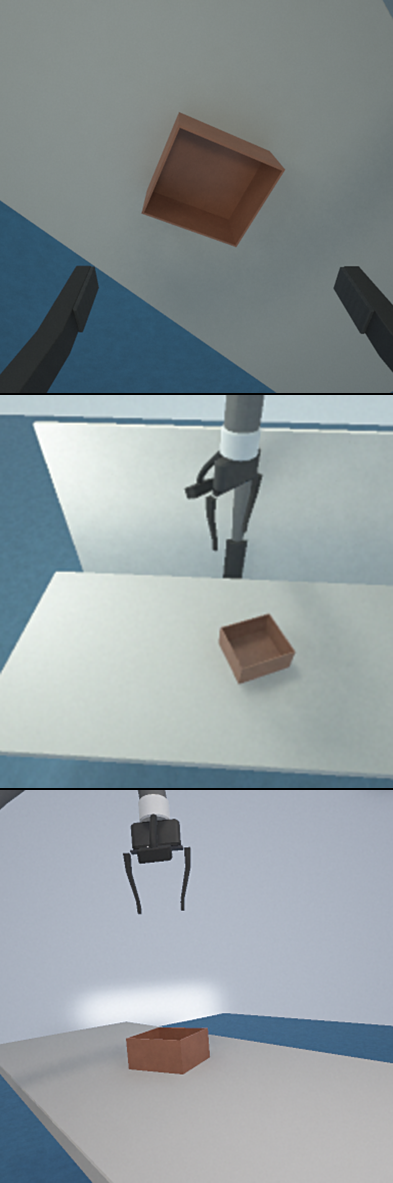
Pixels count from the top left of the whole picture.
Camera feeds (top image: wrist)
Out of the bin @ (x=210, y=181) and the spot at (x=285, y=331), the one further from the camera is the spot at (x=285, y=331).
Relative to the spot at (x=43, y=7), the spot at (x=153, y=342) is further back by 1479 mm.
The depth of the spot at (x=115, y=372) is 1961 mm.
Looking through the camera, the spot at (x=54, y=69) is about 384 mm away.
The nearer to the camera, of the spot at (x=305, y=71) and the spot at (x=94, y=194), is the spot at (x=305, y=71).
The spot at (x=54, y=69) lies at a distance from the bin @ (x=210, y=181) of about 274 mm.
